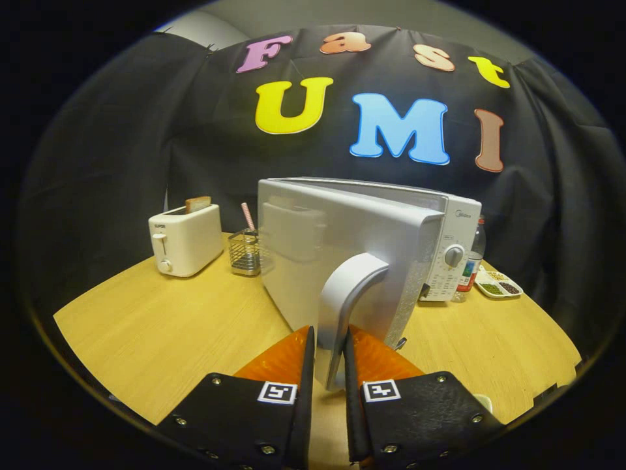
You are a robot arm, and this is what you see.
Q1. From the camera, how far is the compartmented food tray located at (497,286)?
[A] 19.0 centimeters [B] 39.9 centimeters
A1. B

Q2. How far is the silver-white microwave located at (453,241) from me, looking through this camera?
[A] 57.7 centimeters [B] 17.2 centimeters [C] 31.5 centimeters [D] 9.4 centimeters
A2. C

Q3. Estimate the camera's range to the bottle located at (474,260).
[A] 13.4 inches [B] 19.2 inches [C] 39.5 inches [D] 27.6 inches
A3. A

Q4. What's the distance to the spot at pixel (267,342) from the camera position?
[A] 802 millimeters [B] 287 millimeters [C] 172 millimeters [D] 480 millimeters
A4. B

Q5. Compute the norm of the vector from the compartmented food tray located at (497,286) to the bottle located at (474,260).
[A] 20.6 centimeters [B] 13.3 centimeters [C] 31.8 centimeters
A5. A

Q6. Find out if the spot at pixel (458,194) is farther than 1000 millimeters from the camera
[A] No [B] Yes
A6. A

